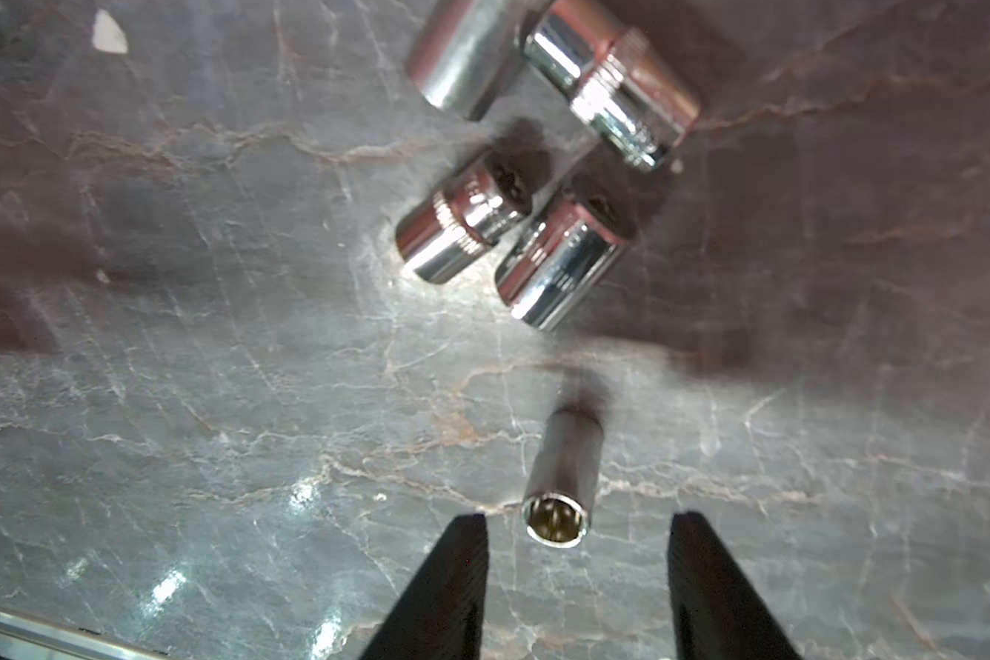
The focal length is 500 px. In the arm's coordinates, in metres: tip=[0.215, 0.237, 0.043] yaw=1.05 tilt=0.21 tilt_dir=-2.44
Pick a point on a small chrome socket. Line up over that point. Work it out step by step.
Small chrome socket: at (562, 476)
Going straight down, the gripper lands at: (587, 475)
Gap right in the image ≈ -0.005 m
Gap up in the image ≈ -0.001 m
Image right, in the arm's axes = (cos(yaw), sin(yaw)) = (cos(1.05), sin(1.05)) = (0.498, 0.867)
Image up, in the arm's axes = (-sin(yaw), cos(yaw)) = (-0.867, 0.498)
Move = gap right × image right + gap up × image up = -0.005 × (0.498, 0.867) + (-0.001) × (-0.867, 0.498) = (-0.002, -0.005) m
New position = tip + move = (0.215, 0.237) + (-0.002, -0.005) = (0.213, 0.232) m
Distance to move = √((-0.002)² + (-0.005)²) = 0.005 m
Lined up already (within 0.02 m)? 0.005 < 0.02, so yes
